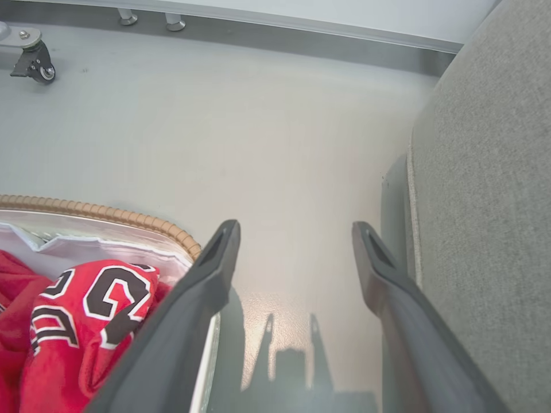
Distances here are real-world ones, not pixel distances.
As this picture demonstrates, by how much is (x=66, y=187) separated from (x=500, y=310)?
1.635 feet

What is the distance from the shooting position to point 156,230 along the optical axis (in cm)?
22.4

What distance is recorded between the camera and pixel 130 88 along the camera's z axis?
1.618 ft

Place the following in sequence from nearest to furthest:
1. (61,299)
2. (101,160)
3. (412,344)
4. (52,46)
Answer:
1. (412,344)
2. (61,299)
3. (101,160)
4. (52,46)

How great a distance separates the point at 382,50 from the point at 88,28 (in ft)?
1.966

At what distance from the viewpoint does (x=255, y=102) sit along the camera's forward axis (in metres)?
0.480

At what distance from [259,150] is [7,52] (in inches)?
21.53

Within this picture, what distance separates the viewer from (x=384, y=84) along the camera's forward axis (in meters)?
0.505

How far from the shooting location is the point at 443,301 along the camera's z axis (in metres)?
0.193

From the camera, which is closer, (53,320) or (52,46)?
(53,320)

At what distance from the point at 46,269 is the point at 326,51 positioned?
55.6cm

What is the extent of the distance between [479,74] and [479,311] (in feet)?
0.529

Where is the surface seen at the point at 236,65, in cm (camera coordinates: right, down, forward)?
(-7.2, -26.2, 52.1)

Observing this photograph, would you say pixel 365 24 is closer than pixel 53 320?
No

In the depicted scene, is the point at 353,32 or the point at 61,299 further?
the point at 353,32

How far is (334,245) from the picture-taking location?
1.209 feet

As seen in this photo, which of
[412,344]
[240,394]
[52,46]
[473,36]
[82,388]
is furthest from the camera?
[52,46]

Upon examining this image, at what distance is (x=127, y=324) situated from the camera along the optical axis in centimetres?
17.7

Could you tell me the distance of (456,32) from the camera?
43.6 cm

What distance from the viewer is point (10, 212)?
0.786ft

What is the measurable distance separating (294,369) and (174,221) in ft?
0.774

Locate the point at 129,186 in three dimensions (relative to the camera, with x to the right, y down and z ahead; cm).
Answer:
(-20.8, -2.9, 40.6)

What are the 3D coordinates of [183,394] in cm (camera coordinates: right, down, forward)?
(-2.0, 4.1, 6.1)
